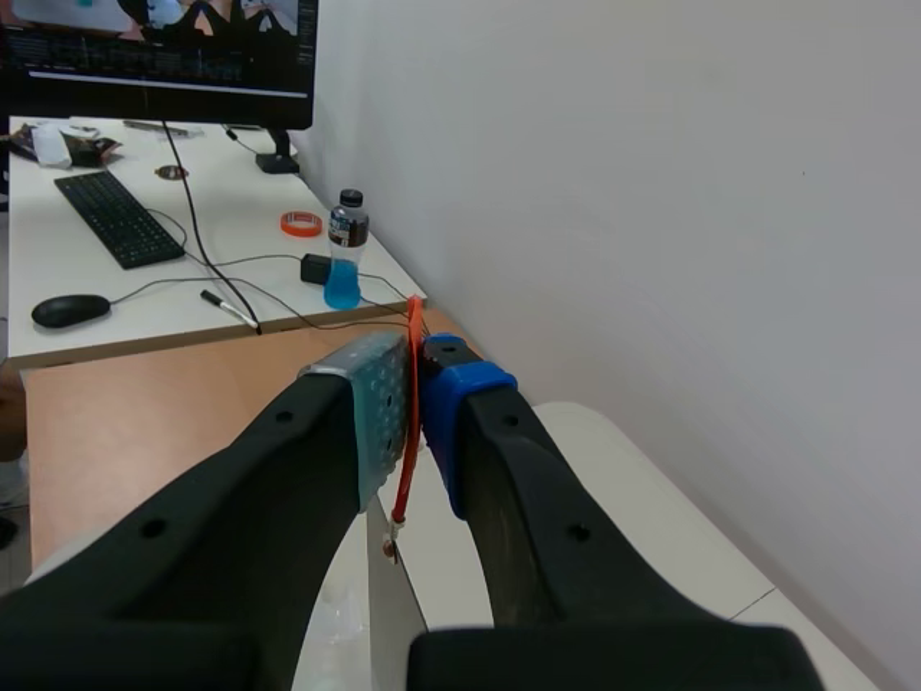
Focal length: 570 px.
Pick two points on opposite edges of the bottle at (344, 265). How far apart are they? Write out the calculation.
Real span ≈ 22.6 cm
Endpoints: (340, 309), (352, 190)
Span in the image = √((352 - 340)² + (309 - 190)²) = 120 px
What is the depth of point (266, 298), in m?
1.035
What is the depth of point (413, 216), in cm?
118.0
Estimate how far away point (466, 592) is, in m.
0.440
